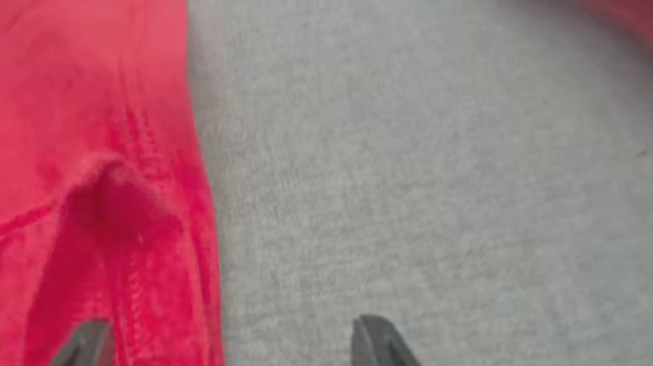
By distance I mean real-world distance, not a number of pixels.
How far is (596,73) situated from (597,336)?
0.243 ft

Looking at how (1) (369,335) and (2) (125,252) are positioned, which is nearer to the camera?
(1) (369,335)

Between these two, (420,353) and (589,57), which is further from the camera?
(589,57)

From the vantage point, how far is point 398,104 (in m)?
0.163

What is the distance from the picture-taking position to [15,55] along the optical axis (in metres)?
0.184

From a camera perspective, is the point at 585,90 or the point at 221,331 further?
the point at 585,90

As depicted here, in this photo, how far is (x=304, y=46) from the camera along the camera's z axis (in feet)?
0.593

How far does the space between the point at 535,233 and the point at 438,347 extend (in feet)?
0.114

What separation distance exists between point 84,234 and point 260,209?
0.136ft

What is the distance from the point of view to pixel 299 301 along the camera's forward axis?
12.7 centimetres

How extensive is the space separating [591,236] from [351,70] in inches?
2.92

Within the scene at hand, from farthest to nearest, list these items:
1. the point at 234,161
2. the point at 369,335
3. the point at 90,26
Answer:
the point at 90,26
the point at 234,161
the point at 369,335

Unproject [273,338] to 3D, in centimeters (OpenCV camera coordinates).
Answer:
(-1.1, 3.2, 12.1)

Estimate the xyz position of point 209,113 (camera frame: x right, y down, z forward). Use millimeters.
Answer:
(-32, -19, 164)

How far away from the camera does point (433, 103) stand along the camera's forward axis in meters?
0.163

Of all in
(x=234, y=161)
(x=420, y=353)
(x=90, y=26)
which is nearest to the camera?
(x=420, y=353)

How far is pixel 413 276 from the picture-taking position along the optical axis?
0.429 feet

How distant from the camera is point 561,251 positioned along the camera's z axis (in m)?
0.134

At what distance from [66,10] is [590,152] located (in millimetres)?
153

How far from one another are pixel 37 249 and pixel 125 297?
0.091 feet

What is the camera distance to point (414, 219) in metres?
0.140

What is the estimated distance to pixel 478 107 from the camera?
0.162 metres

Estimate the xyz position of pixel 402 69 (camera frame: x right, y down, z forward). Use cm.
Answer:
(1.9, -3.0, 17.2)
